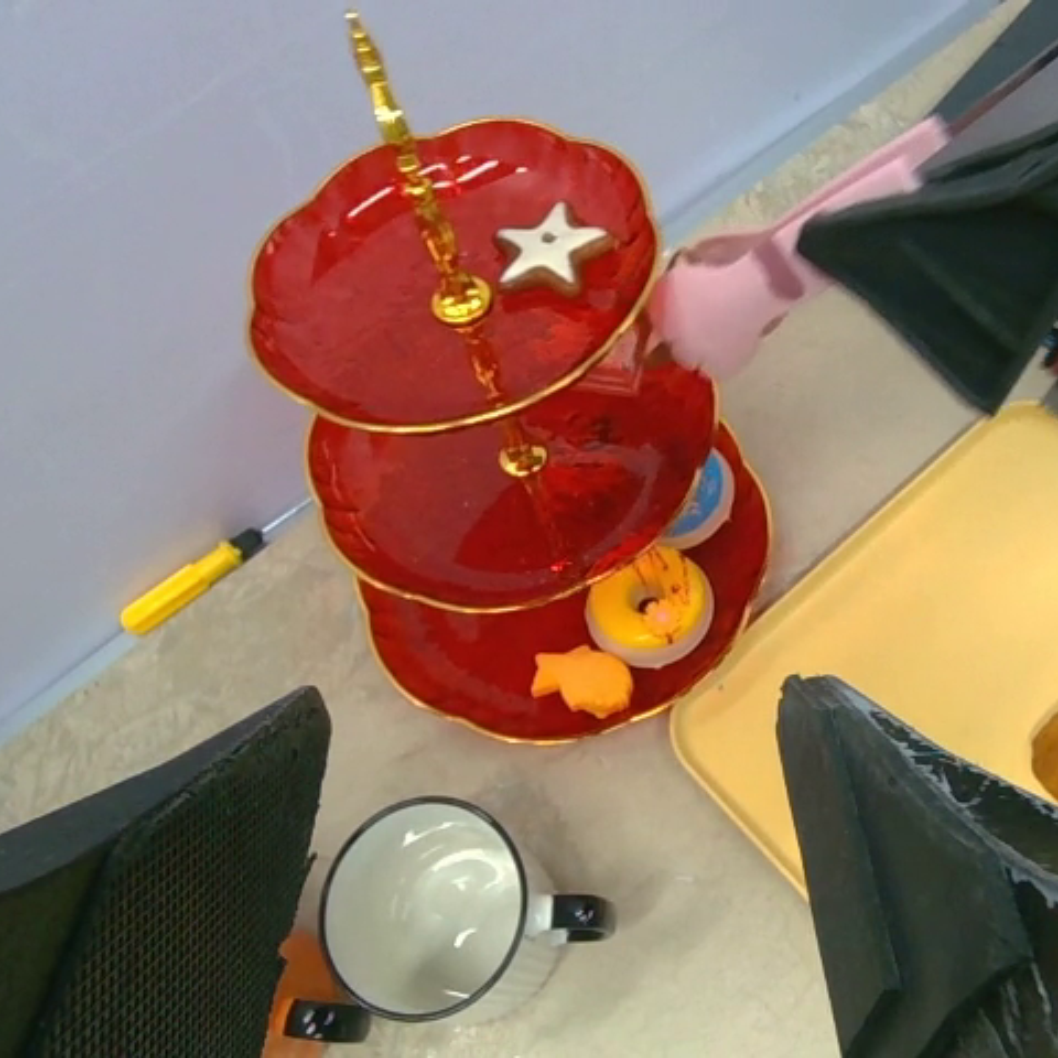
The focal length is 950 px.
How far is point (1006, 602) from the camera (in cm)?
51.2
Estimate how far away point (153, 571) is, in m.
0.588
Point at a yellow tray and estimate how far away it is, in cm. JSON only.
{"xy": [964, 611], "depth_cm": 51.3}
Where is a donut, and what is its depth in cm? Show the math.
Position in the image: (653, 600)
Opposite edges: (597, 646), (706, 578)
Apparent span = sqrt((706 - 597)^2 + (646 - 578)^2) = 128 px
Physical span: about 6.9 cm
Distance = focal length * physical span / apparent span = 950 * 6.9 / 128 = 51.2 cm
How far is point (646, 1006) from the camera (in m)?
0.446
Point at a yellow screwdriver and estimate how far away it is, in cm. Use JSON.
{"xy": [179, 589], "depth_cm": 58.9}
